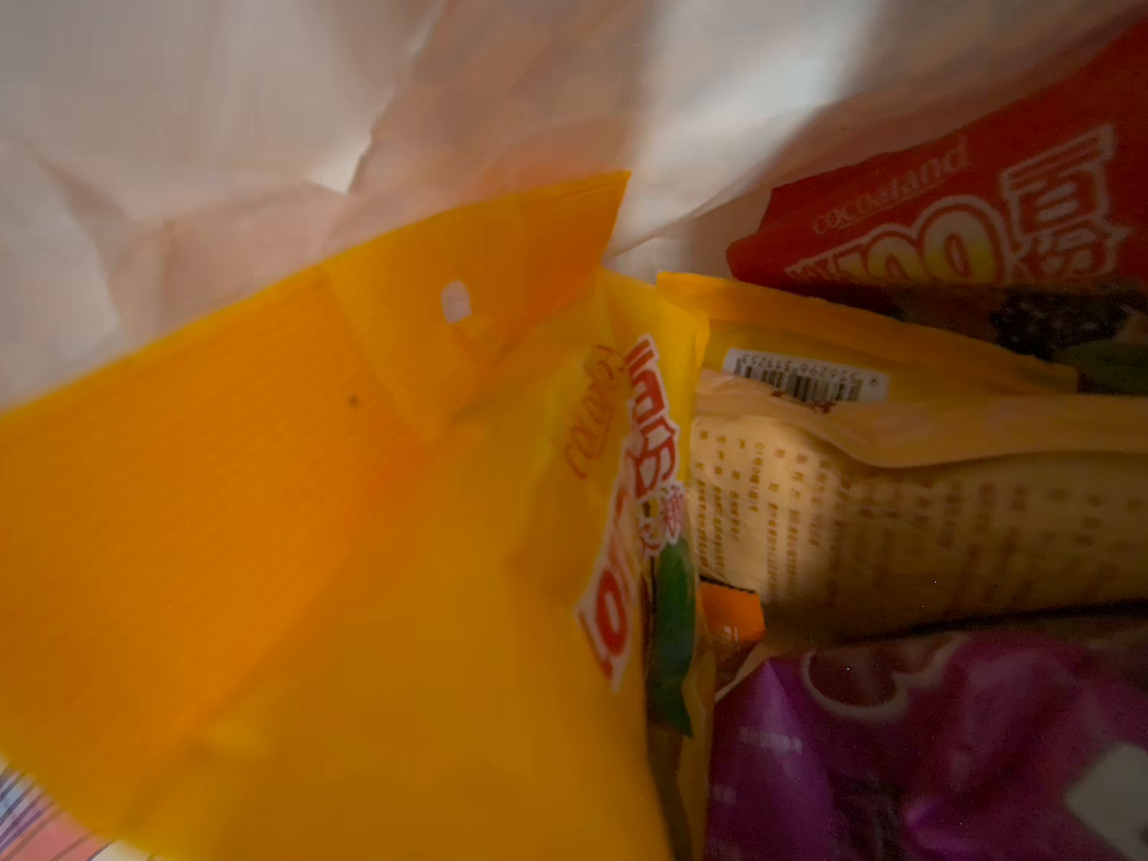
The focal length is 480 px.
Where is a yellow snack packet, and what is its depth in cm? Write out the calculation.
Position in the image: (885, 515)
Edges: (948, 618), (962, 398)
Apparent size = sqrt((962 - 948)**2 + (618 - 398)**2) = 220 px
Physical size ~ 5.2 cm
Depth = focal length * physical size / apparent size = 480 * 5.2 / 220 = 11.3 cm
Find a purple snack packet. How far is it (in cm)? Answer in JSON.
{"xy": [986, 745], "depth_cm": 8.8}
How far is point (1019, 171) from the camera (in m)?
0.110
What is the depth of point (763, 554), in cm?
14.5
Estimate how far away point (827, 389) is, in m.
0.145
